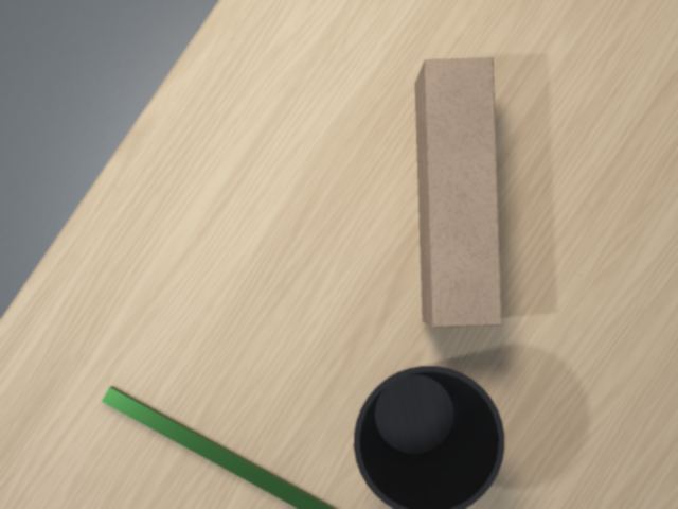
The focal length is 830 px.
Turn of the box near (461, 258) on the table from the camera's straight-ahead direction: 3°
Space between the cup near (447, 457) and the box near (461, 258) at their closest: 2.0 centimetres
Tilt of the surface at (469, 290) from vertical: 90°
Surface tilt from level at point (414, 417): 0°
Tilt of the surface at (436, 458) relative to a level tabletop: 82°
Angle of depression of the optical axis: 89°
